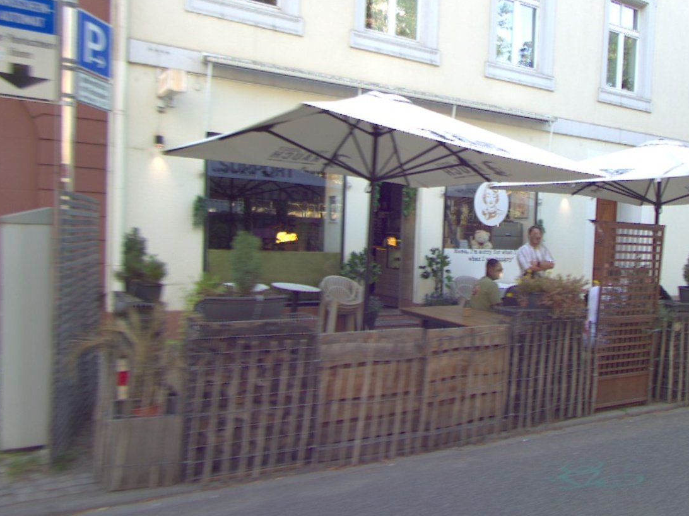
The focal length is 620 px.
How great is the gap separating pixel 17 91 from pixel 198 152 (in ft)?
8.95

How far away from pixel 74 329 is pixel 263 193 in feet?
30.3

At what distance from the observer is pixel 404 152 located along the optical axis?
7771 millimetres

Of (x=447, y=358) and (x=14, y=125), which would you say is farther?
(x=14, y=125)

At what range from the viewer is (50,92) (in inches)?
185

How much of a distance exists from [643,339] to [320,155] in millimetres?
4127

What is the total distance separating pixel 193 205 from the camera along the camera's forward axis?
27.7ft

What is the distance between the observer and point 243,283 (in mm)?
4431

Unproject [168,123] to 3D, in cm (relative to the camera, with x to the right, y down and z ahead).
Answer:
(-224, -167, 827)

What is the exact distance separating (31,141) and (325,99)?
4.43 meters

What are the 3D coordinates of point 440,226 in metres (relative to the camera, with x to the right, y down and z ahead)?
(1.73, -0.54, 11.00)

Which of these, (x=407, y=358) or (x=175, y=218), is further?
(x=175, y=218)

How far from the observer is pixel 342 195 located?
942cm

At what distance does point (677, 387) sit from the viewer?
21.3 feet

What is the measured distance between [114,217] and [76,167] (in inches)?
27.7

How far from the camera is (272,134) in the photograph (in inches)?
277

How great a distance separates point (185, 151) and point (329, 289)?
2843 millimetres

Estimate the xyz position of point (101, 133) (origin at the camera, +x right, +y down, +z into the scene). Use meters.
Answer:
(-2.91, -1.46, 7.88)

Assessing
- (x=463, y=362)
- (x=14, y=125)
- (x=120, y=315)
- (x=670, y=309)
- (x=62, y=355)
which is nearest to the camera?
(x=62, y=355)

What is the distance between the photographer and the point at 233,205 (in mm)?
14034

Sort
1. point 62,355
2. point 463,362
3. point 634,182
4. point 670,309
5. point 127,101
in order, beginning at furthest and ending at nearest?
point 634,182 → point 127,101 → point 670,309 → point 463,362 → point 62,355

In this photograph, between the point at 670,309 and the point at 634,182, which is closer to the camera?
the point at 670,309

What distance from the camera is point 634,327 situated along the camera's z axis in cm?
615
